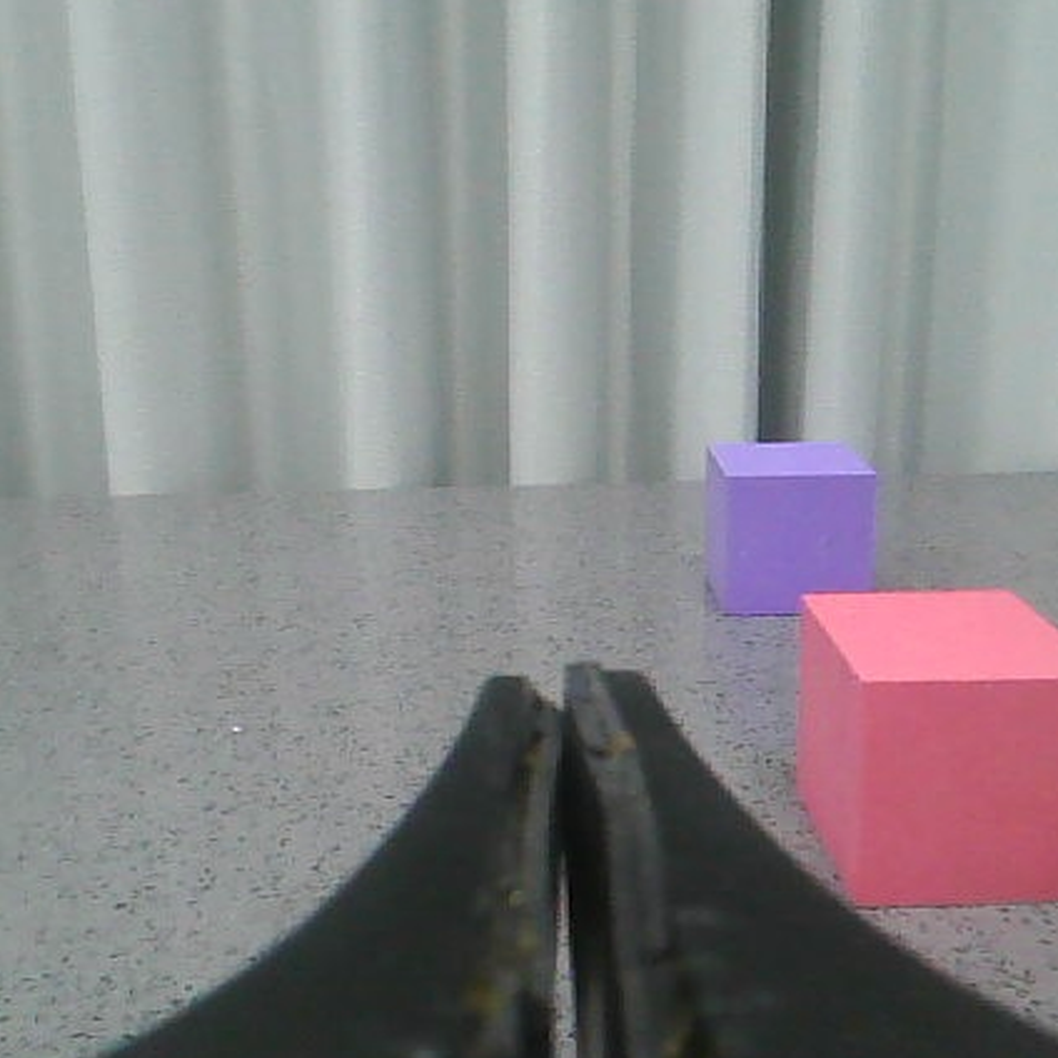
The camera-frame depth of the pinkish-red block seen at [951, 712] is 0.29 m.
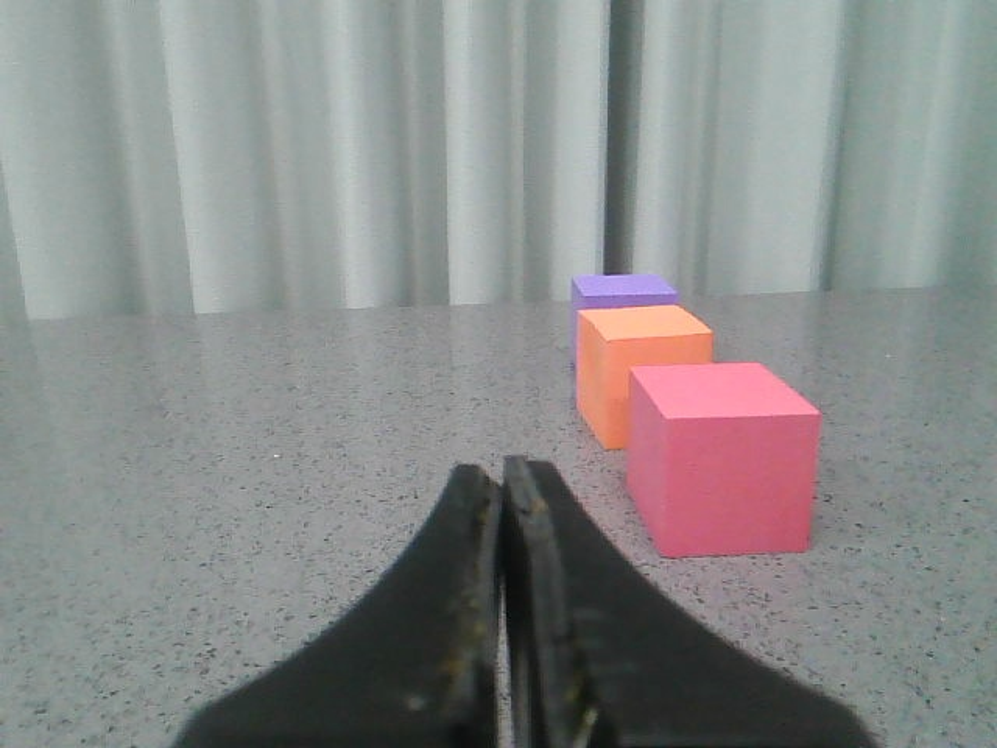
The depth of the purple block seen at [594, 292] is 0.49 m.
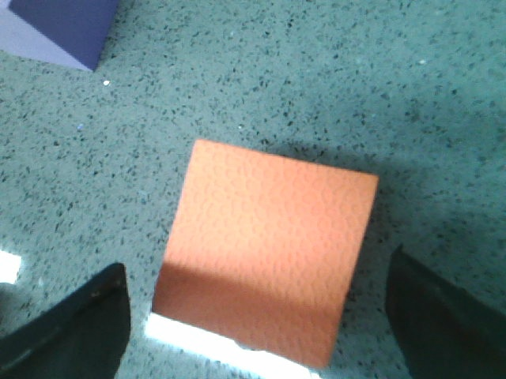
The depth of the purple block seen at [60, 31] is 0.18 m.
